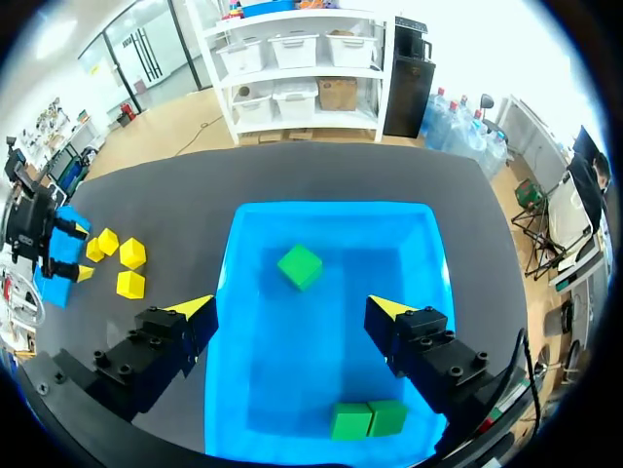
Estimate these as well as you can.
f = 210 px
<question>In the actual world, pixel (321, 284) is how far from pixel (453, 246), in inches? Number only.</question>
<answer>6.8</answer>
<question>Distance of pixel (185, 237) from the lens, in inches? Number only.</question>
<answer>9.7</answer>
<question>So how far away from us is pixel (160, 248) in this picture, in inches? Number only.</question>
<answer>9.6</answer>
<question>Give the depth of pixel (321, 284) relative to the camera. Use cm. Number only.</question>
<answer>19.6</answer>
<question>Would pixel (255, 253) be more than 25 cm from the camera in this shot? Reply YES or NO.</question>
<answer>NO</answer>
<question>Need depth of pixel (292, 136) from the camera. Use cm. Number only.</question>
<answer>140.1</answer>
